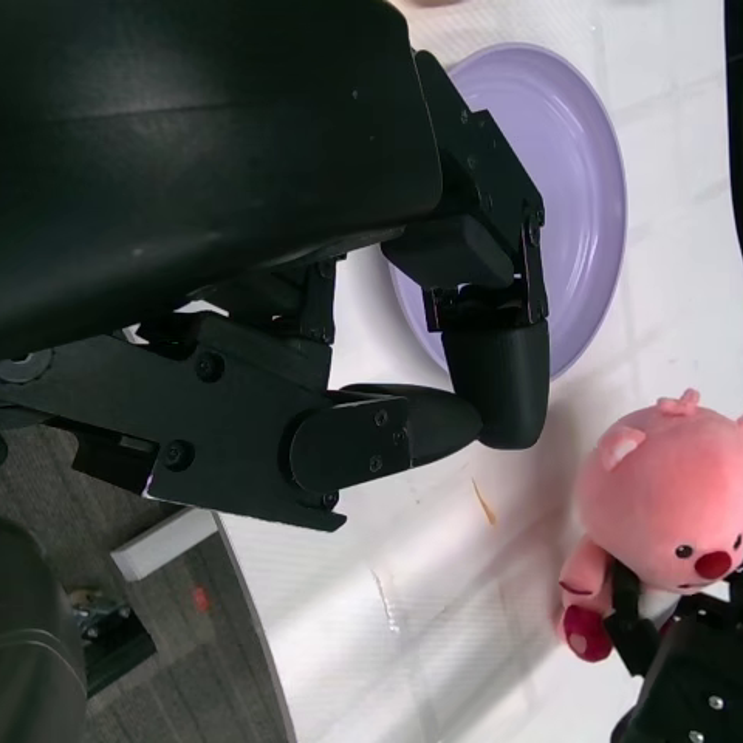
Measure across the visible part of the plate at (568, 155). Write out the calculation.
True size ~ 18.5 cm
Edges: (512, 46), (604, 317)
Size in pixels = sqrt((604 - 512)**2 + (317 - 46)**2) = 286 px
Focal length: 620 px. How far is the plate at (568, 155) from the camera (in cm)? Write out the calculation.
Distance = focal length * true size / size in pixels = 620 * 18.5 / 286 = 40.1 cm
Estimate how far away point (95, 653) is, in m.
0.84
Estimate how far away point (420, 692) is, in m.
0.43
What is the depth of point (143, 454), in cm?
7.9
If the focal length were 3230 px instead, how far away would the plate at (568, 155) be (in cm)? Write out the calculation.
Distance = focal length * true size / size in pixels = 3230 * 18.5 / 286 = 208.9 cm
